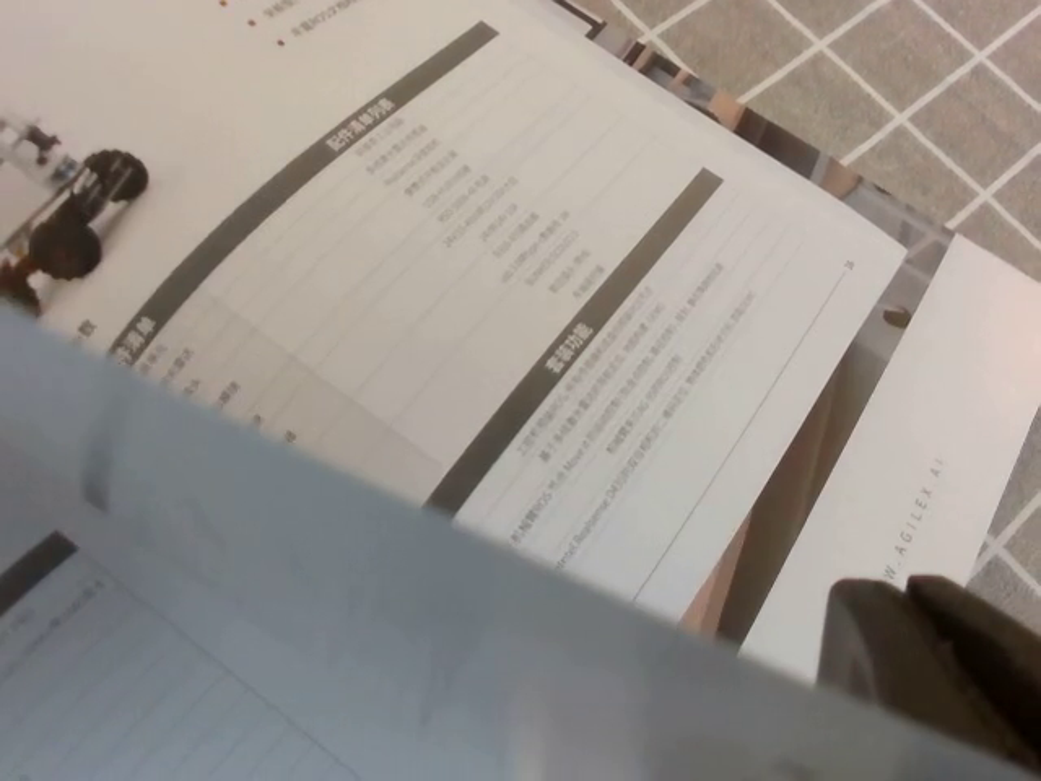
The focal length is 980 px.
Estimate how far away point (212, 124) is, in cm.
27.7
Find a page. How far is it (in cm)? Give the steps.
Position in the image: (905, 508)
Edges: (849, 443), (990, 517)
Apparent span = √((990 - 849)² + (517 - 443)²) = 159 px
Physical span ≈ 4.5 cm
Depth = focal length × physical span / apparent span = 980 × 4.5 / 159 = 27.7 cm
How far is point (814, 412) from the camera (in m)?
0.280
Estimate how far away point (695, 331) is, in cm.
27.5
